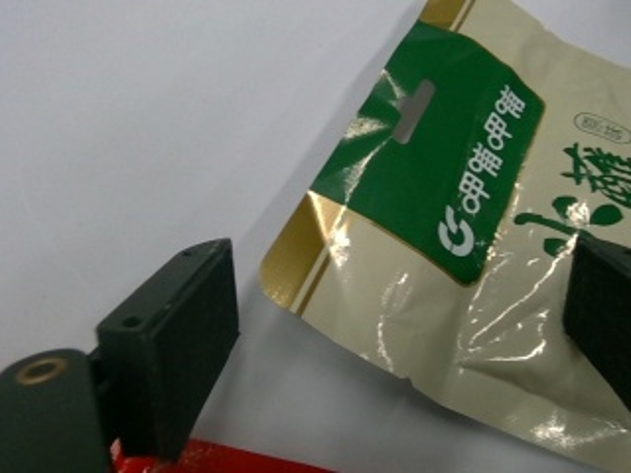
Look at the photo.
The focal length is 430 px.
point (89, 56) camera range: 15cm.
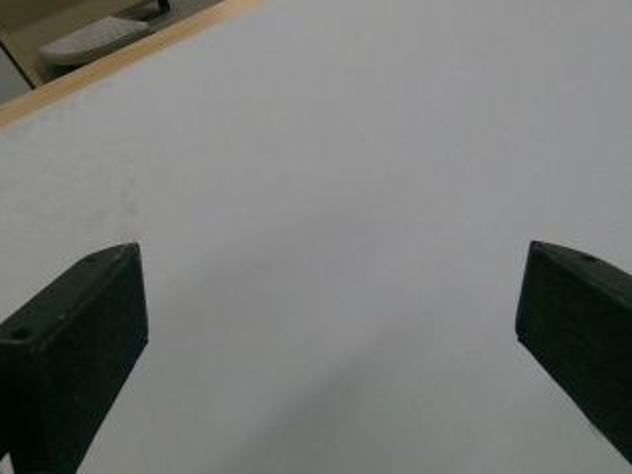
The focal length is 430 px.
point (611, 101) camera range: 22cm.
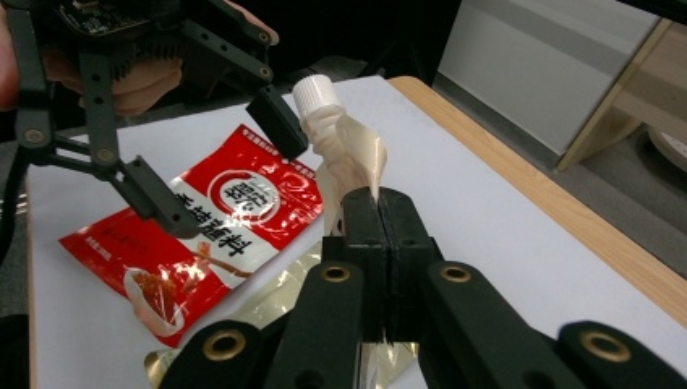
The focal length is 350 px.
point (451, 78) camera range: 173cm.
